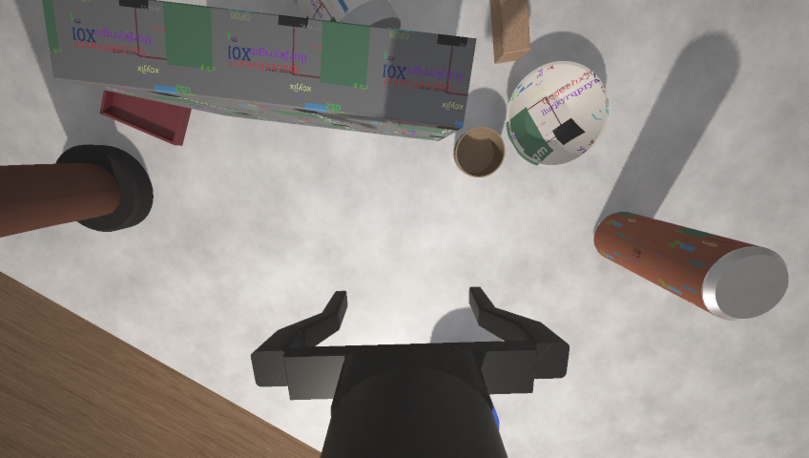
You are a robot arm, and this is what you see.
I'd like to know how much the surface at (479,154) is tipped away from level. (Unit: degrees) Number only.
0

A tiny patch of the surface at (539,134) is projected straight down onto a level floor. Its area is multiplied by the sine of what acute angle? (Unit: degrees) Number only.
90

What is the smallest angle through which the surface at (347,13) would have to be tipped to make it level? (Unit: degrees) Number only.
3

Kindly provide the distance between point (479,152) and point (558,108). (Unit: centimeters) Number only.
8

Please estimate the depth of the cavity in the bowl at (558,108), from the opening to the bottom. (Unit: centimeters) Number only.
2

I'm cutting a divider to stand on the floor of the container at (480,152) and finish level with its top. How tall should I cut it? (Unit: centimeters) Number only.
3

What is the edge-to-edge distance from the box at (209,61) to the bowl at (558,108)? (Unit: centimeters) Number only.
6

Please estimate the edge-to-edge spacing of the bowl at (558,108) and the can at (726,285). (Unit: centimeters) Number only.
7

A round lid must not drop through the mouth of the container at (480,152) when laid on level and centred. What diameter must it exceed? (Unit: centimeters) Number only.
4

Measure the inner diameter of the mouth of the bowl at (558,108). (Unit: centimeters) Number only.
9

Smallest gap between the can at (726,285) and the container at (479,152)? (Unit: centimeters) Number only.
13

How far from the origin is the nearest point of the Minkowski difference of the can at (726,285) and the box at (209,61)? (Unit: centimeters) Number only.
19

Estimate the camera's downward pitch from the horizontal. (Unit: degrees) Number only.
76

